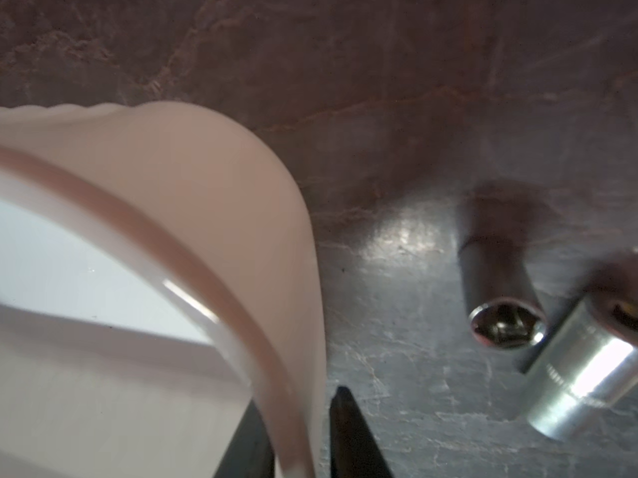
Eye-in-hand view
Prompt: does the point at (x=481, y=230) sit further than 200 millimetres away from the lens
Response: No

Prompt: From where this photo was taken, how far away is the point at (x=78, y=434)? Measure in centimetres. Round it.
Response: ~17 centimetres

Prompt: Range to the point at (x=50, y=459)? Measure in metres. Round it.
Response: ~0.16 metres

